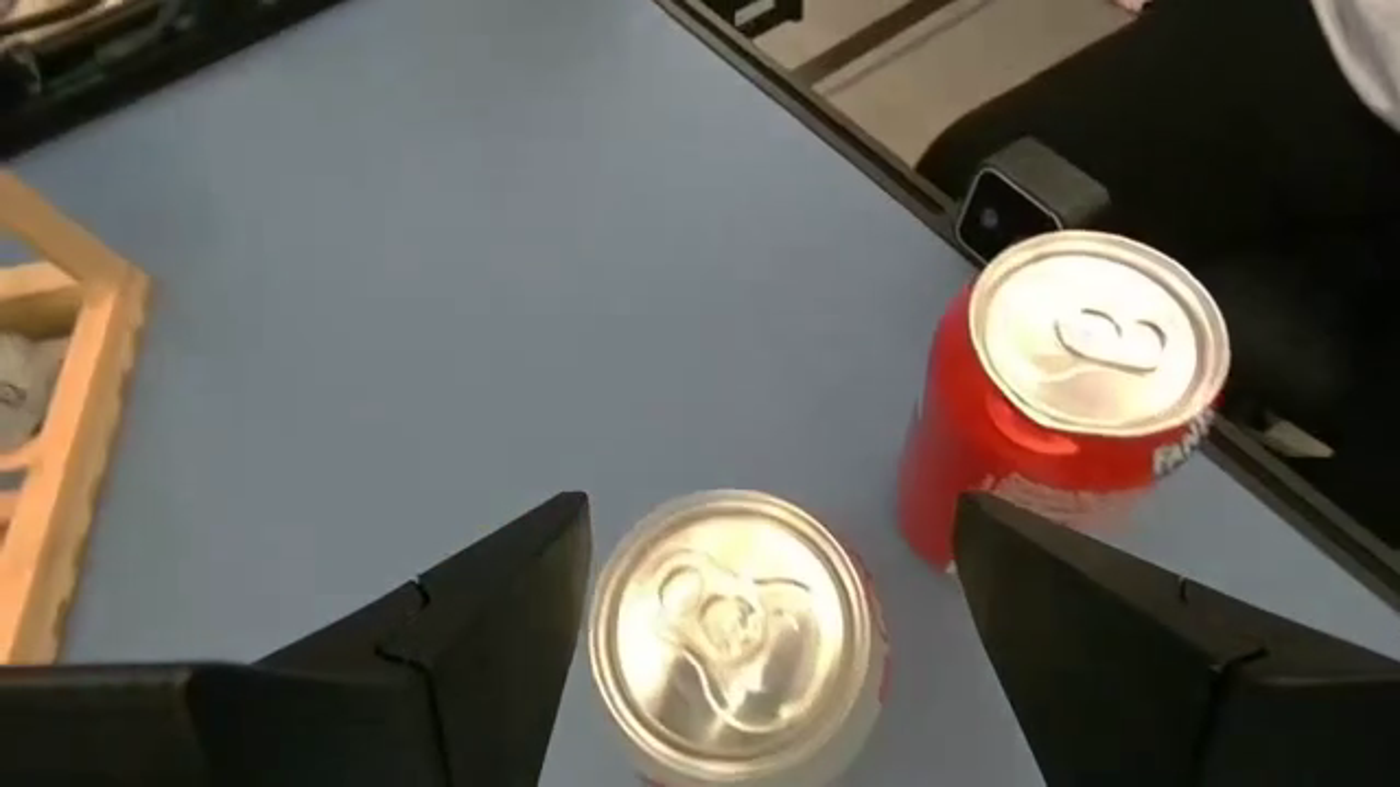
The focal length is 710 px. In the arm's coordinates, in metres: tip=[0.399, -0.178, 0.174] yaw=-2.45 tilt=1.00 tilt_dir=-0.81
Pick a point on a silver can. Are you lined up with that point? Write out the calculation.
Silver can: at (736, 624)
Where the gripper would land if lowered vertically: (779, 608)
Error right in the picture ≈ -0.009 m
Error up in the picture ≈ -0.003 m
Picture right, in the arm's axes = (cos(yaw), sin(yaw)) = (cos(-2.45), sin(-2.45)) = (-0.770, -0.638)
Picture up, in the arm's axes = (-sin(yaw), cos(yaw)) = (0.638, -0.770)
Move = error right × picture right + error up × picture up = -0.009 × (-0.770, -0.638) + (-0.003) × (0.638, -0.770) = (0.005, 0.008) m
Target = tip + move = (0.399, -0.178) + (0.005, 0.008) = (0.404, -0.170) m
Length of the move = √(0.005² + 0.008²) = 0.009 m
Lined up (within 0.02 m)? 0.009 < 0.02, so yes
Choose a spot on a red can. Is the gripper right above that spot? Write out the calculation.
Red can: at (1081, 342)
Where the gripper would land if lowered vertically: (779, 608)
Error right in the picture ≈ 0.073 m
Error up in the picture ≈ 0.058 m
Picture right, in the arm's axes = (cos(yaw), sin(yaw)) = (cos(-2.45), sin(-2.45)) = (-0.770, -0.638)
Picture up, in the arm's axes = (-sin(yaw), cos(yaw)) = (0.638, -0.770)
Move = error right × picture right + error up × picture up = 0.073 × (-0.770, -0.638) + 0.058 × (0.638, -0.770) = (-0.019, -0.091) m
Target = tip + move = (0.399, -0.178) + (-0.019, -0.091) = (0.380, -0.269) m
Length of the move = √((-0.019)² + (-0.091)²) = 0.093 m
Lined up (within 0.02 m)? 0.093 ≥ 0.02, so no
